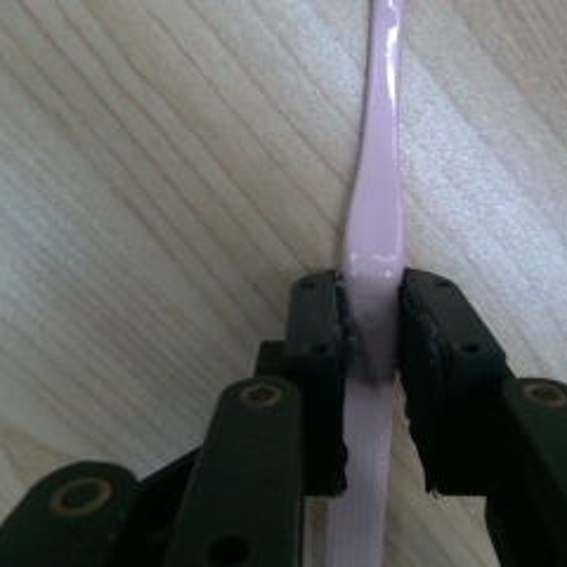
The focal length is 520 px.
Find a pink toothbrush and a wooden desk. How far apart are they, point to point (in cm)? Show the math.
Pink toothbrush: pixel (374, 223), depth ≈ 9.7 cm
Wooden desk: pixel (62, 178), depth ≈ 10.7 cm
Gap across the image ≈ 6.5 cm
Depth gap = 10.7 - 9.7 = 1.0 cm
Total distance = √(gap across the image² + depth gap²) = √(6.5² + 1.0²) = 6.6 cm
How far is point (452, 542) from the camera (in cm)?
12.2
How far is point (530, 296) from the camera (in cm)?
11.3
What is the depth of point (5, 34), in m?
0.102
